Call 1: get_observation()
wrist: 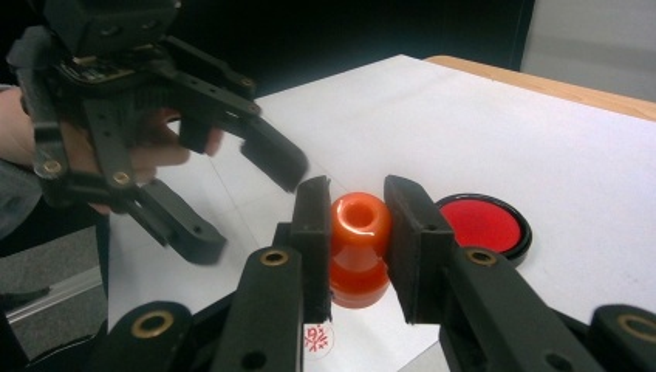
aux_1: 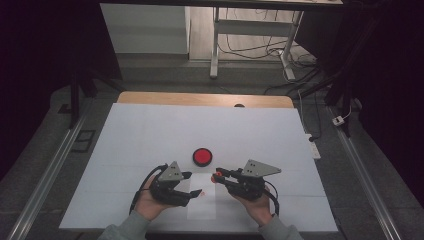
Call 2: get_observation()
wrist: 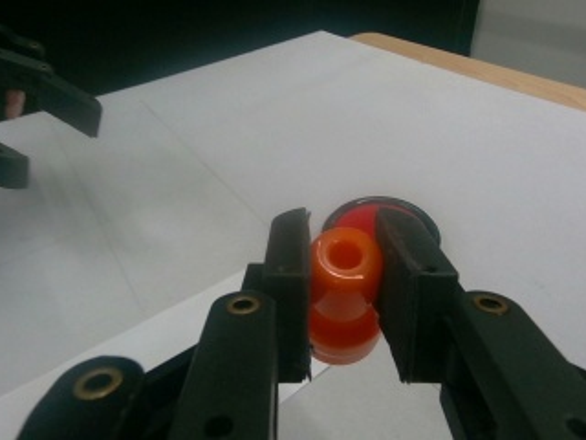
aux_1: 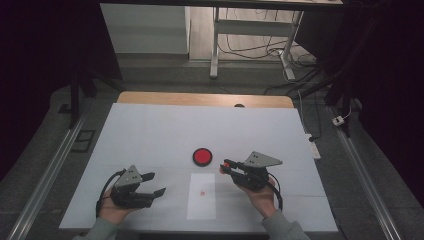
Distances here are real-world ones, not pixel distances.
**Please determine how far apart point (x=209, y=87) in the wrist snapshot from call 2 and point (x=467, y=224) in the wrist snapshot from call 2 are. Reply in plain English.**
Roughly 33.7 cm.

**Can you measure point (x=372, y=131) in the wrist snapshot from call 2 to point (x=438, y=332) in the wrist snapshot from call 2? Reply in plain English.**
Close to 30.1 cm.

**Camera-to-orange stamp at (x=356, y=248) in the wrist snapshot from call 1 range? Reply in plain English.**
I'd estimate 9.0 cm.

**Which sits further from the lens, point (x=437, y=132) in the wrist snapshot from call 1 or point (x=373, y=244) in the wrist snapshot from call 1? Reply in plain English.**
That's point (x=437, y=132) in the wrist snapshot from call 1.

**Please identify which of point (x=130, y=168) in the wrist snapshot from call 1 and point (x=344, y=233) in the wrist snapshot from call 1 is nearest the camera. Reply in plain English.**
The nearer one is point (x=344, y=233) in the wrist snapshot from call 1.

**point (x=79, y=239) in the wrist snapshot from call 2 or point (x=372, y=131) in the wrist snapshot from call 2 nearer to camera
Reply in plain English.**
That's point (x=79, y=239) in the wrist snapshot from call 2.

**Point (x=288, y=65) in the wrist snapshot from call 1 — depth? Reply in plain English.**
Its depth is about 67.7 cm.

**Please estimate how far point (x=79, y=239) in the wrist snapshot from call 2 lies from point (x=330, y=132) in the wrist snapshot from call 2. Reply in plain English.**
roughly 21.7 cm

